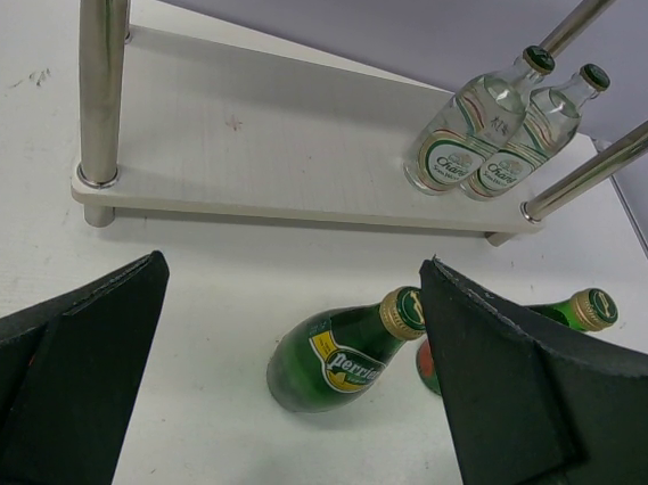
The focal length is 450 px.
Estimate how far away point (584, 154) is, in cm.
77.4
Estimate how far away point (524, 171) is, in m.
0.444
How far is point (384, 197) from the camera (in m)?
0.444
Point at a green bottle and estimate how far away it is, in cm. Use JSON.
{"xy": [325, 364], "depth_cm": 28.9}
